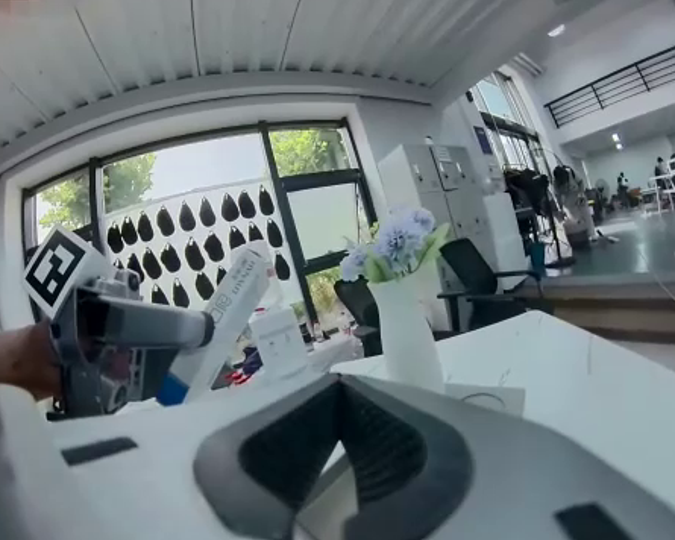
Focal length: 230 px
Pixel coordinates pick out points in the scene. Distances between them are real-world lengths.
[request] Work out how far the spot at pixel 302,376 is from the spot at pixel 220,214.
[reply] Around 1.54 m
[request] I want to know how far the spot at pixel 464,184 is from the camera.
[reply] Around 1.96 m
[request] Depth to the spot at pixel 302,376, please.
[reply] Around 1.49 m
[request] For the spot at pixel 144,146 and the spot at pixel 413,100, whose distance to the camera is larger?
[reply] The spot at pixel 413,100
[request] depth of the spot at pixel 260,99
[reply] Around 1.75 m
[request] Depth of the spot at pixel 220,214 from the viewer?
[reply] Around 1.92 m
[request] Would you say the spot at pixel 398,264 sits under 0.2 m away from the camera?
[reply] No
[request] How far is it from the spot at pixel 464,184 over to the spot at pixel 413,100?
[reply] Around 1.34 m
